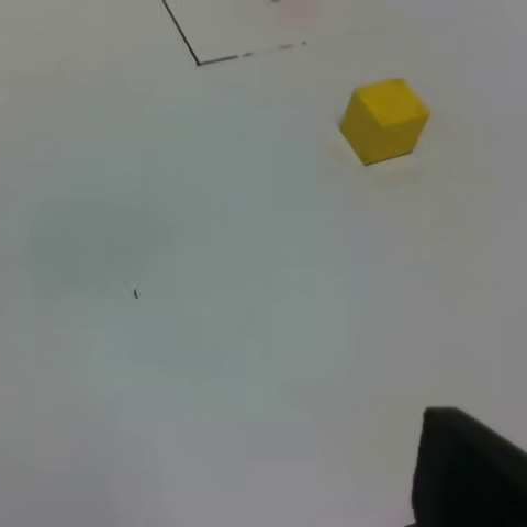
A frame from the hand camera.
[request] For this image, determine the depth of the yellow block at (384, 120).
1) 448 mm
2) 881 mm
[reply] 1
[request] To center the gripper on the yellow block at (384, 120), go left or right?
1) left
2) right
[reply] 2
